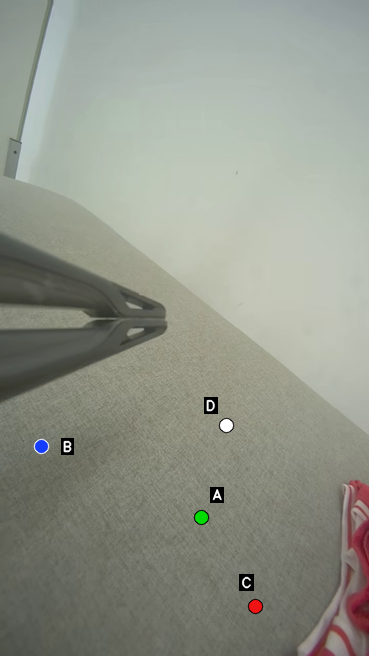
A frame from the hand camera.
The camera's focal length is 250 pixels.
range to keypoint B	15.2 centimetres
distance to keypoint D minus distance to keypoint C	11.2 centimetres
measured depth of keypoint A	15.9 centimetres
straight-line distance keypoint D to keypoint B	16.5 centimetres
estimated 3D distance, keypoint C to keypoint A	5.1 centimetres
